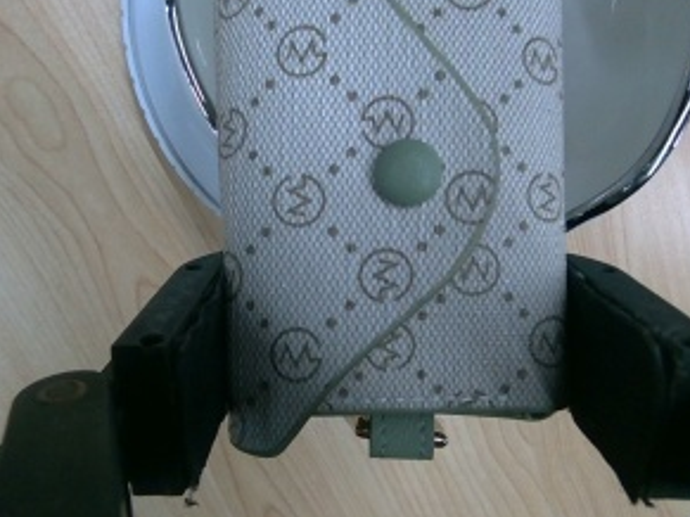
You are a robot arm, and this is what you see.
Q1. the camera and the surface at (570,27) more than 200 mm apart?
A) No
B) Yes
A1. A

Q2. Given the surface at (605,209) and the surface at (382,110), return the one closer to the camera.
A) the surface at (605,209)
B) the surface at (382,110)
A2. B

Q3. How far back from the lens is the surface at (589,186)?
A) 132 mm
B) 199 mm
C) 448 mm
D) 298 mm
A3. A

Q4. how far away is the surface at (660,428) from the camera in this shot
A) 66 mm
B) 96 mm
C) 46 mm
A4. A

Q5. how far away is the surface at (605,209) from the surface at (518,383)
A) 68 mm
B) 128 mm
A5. A

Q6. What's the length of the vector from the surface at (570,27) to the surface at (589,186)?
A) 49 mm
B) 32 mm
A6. A

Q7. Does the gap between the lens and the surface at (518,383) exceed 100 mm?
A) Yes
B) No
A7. B

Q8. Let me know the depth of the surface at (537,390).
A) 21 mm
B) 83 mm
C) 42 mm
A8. B

